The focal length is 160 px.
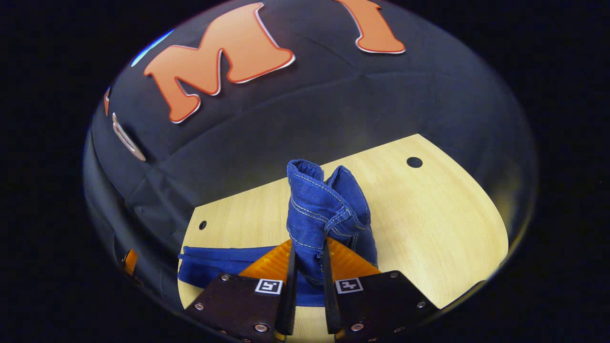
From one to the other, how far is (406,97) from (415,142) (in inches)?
7.83

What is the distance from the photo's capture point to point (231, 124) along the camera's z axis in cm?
37.3

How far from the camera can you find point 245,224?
1.555ft

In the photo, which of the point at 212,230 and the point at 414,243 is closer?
the point at 414,243

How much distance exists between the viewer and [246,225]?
470mm

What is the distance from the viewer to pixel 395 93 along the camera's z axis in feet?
1.038

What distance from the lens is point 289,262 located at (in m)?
0.101

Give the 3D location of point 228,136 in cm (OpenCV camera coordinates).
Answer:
(-21.6, -16.8, 40.5)

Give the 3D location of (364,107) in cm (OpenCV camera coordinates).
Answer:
(17.4, -25.2, 36.7)

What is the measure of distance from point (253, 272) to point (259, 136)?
418 mm

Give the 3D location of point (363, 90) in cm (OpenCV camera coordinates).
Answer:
(16.1, -28.8, 32.0)

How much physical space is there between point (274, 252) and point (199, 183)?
60.6 cm

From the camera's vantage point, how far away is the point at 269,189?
55.6 cm

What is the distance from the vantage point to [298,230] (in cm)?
12.4

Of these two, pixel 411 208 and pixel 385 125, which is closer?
pixel 411 208

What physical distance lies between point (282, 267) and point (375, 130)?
19.84 inches

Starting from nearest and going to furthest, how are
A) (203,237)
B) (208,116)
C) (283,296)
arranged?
(283,296)
(208,116)
(203,237)

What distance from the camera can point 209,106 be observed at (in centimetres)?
31.3

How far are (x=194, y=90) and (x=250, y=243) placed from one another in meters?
0.511

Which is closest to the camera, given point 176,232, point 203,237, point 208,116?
point 208,116

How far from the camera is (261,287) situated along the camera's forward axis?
0.064 m

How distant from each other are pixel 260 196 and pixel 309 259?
0.456 m

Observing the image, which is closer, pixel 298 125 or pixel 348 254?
pixel 348 254
